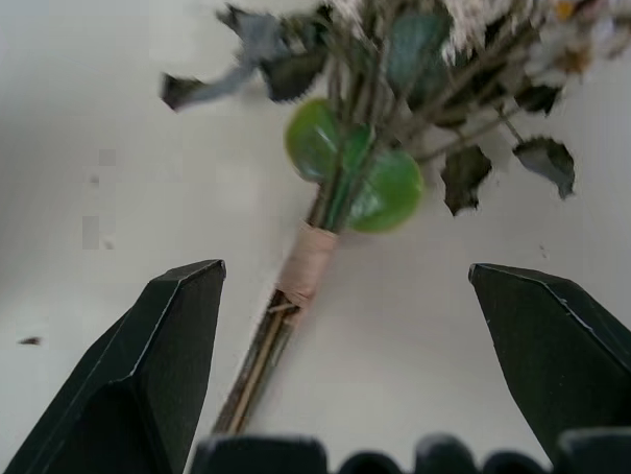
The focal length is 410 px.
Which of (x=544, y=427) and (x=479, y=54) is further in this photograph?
(x=479, y=54)

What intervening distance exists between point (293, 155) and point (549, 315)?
89 millimetres

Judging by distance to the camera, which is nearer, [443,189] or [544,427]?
[544,427]

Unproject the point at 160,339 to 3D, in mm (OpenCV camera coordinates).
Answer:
(-25, 16, 65)

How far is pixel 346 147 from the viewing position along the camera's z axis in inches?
5.11

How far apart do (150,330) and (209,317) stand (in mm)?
28

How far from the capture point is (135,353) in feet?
0.200

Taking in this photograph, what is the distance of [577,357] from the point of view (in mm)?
68

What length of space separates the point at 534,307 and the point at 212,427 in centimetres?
11.9

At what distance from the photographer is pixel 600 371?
2.49 inches

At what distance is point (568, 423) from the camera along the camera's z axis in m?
0.070

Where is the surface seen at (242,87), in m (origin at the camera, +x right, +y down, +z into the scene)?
(-0.027, -0.056, 0.153)

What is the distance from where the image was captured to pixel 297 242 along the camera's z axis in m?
0.142

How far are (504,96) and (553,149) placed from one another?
0.029 metres

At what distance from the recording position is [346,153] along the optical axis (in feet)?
0.427

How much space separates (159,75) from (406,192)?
103 mm

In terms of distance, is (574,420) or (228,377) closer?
(574,420)

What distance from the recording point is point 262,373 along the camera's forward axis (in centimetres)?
14.8

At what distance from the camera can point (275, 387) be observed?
151mm

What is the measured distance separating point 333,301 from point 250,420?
0.053 metres

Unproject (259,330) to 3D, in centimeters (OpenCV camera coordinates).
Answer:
(-2.0, 3.4, 14.8)
